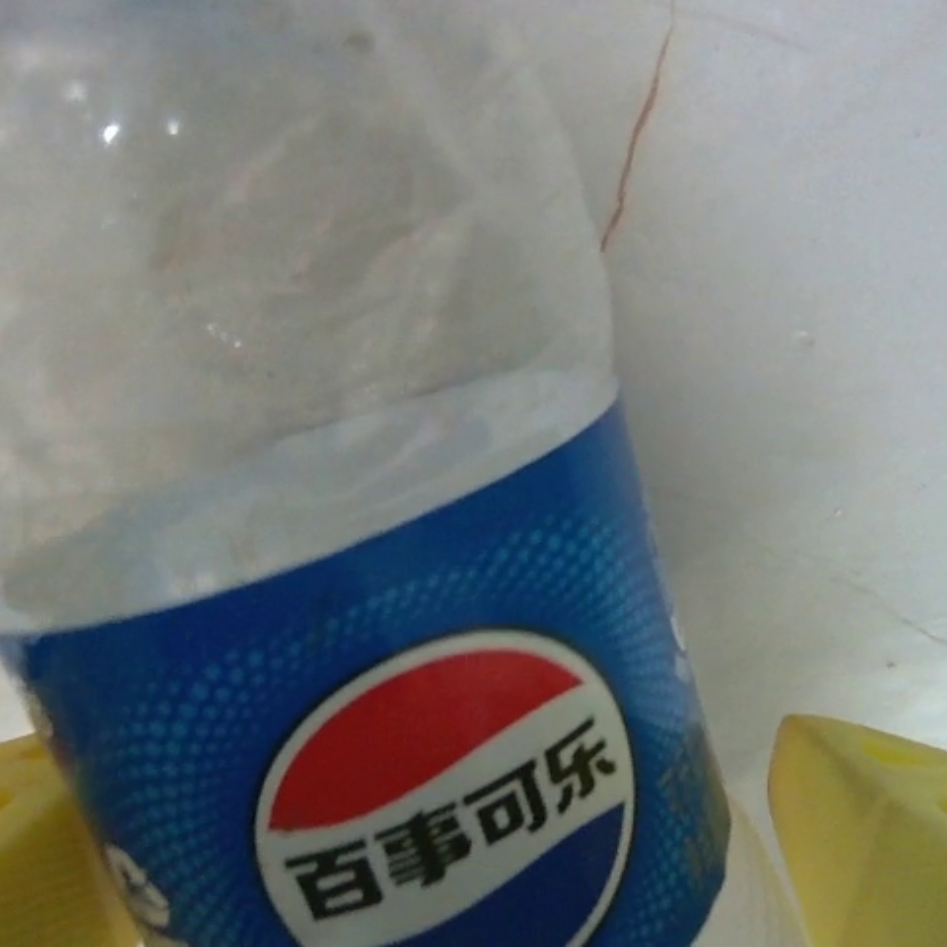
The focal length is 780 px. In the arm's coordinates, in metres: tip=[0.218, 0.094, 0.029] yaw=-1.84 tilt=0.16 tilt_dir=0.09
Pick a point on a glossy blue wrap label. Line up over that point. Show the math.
Glossy blue wrap label: pixel (431, 730)
Going straight down, the gripper lands at: (482, 676)
Offset right in the picture ≈ -0.002 m
Offset up in the picture ≈ 0.025 m, after correcting for the viewing angle (in raw pixels, the point is below the landing spot)
Picture right, in the arm's axes = (cos(yaw), sin(yaw)) = (cos(-1.84), sin(-1.84)) = (-0.266, -0.964)
Picture up, in the arm's axes = (-sin(yaw), cos(yaw)) = (0.964, -0.266)
Move = offset right × picture right + offset up × picture up = -0.002 × (-0.266, -0.964) + 0.025 × (0.964, -0.266) = (0.025, -0.005) m
Goal = tip + move = (0.218, 0.094) + (0.025, -0.005) = (0.243, 0.089) m
Length of the move = √(0.025² + (-0.005)²) = 0.025 m
Lined up before the move (within 0.02 m)? 0.025 ≥ 0.02, so no
